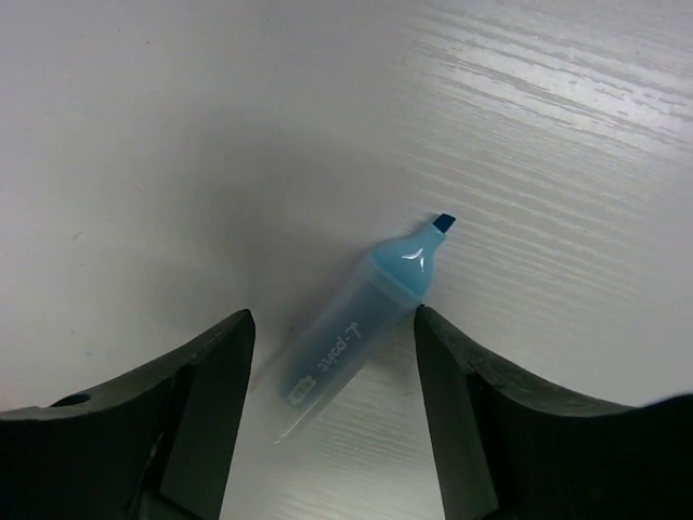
What is the depth value of the uncapped blue highlighter near column 364, row 325? A rough figure will do. Reply in plain English.

The distance from the camera to the uncapped blue highlighter near column 364, row 325 is 150 millimeters.

Is the spot at column 76, row 366 more than 110 millimeters from where the picture was taken? Answer yes or no.

yes

Q: distance between the uncapped blue highlighter near column 364, row 325 and the spot at column 421, row 304? A rough figure will do. Reply in plain English.

The 3D distance between the uncapped blue highlighter near column 364, row 325 and the spot at column 421, row 304 comes to 21 millimeters.

